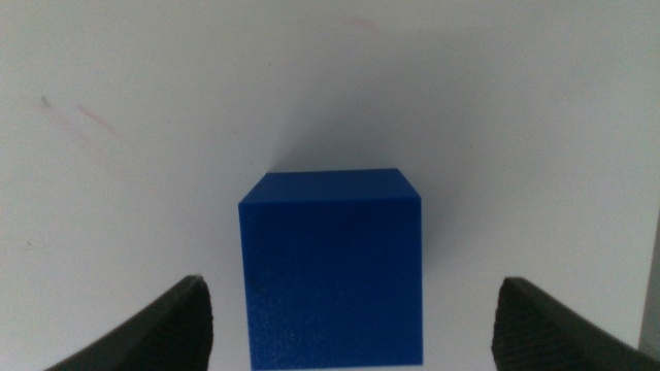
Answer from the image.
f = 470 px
* **Euclidean distance to the blue cube near (330,269) from fingertips:** 1.9 cm
